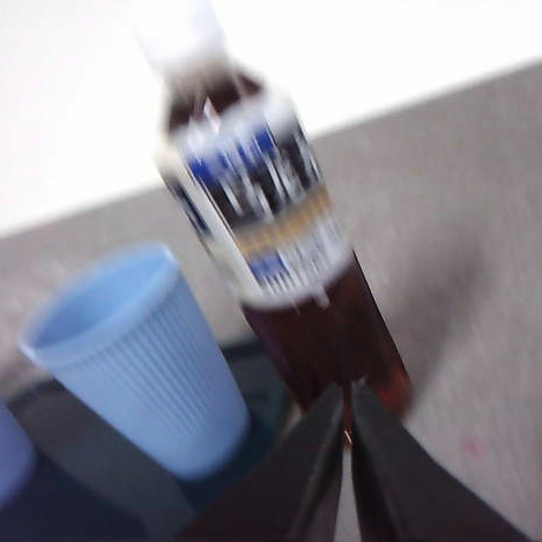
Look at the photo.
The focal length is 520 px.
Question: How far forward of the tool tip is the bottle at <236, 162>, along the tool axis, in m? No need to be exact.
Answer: 0.09 metres.

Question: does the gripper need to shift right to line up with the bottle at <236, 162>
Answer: No.

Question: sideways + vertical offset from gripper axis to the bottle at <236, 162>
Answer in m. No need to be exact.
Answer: 0.04 metres to the left, then 0.04 metres up.

